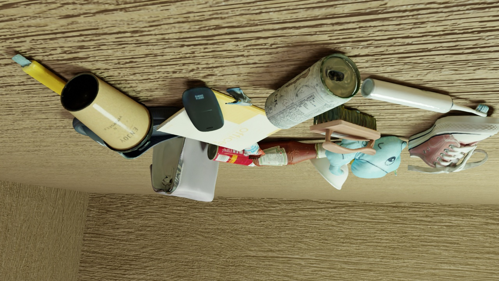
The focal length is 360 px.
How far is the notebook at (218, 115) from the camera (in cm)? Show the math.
Edges: (157, 128), (279, 129)
True span across the view ≈ 22.1 cm
Span in the image = √((279 − 157)² + (129 − 128)²) = 122 px
Depth = focal length × true span / span in the image = 360 × 22.1 / 122 = 65.2 cm
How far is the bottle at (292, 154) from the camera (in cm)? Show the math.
Edges: (249, 156), (324, 154)
True span across the view ≈ 17.3 cm
Span in the image = √((324 − 249)² + (156 − 154)²) = 75 px
Depth = focal length × true span / span in the image = 360 × 17.3 / 75 = 83.0 cm
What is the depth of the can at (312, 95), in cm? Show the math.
Edges: (269, 121), (355, 64)
True span across the view ≈ 13.4 cm
Span in the image = √((355 − 269)² + (121 − 64)²) = 103 px
Depth = focal length × true span / span in the image = 360 × 13.4 / 103 = 46.8 cm
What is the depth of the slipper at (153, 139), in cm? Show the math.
Edges: (72, 125), (180, 109)
True span across the view ≈ 20.8 cm
Span in the image = √((180 − 72)² + (125 − 109)²) = 109 px
Depth = focal length × true span / span in the image = 360 × 20.8 / 109 = 68.7 cm
